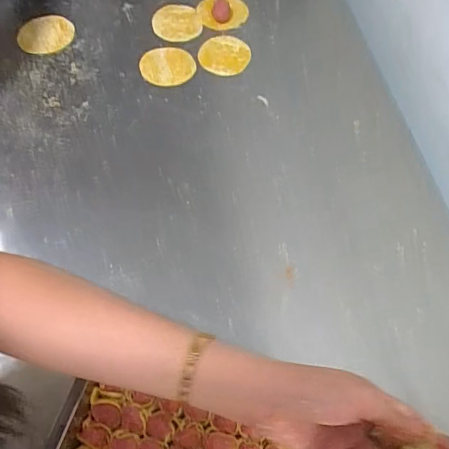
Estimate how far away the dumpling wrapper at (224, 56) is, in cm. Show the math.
Edges: (197, 56), (251, 56)
Physical span ≈ 8.7 cm
Apparent span = 251 − 197 = 54 px
Focal length ≈ 460 px
Depth = focal length × physical span ÷ apparent span = 460 × 8.7 ÷ 54 = 74.1 cm
